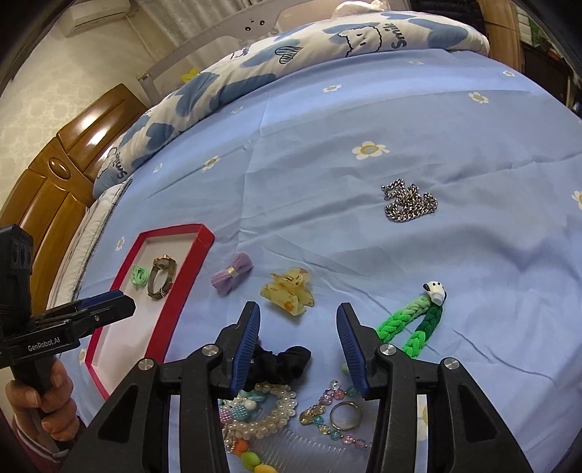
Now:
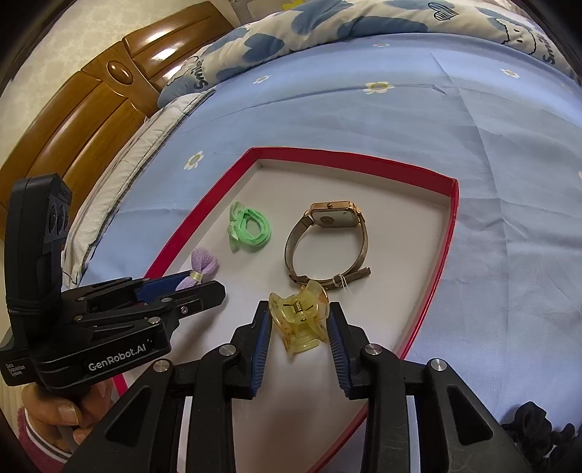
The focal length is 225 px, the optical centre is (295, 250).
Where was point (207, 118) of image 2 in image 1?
[126, 207]
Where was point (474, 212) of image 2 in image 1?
[227, 233]
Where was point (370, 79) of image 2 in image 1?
[210, 155]
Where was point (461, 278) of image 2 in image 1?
[211, 271]
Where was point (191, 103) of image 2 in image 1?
[116, 194]
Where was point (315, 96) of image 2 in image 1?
[179, 182]
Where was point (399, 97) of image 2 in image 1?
[218, 168]
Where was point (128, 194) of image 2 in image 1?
[85, 274]
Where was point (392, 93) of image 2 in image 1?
[216, 165]
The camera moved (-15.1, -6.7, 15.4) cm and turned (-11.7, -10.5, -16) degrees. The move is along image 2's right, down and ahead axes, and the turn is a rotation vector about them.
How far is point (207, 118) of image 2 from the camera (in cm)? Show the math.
Same point in image 1: (126, 207)
Lens distortion: too large to triangulate
Depth ≈ 44.1 cm
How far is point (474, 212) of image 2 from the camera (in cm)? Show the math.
Same point in image 1: (227, 233)
Lens distortion: too large to triangulate
Depth ≈ 12.4 cm
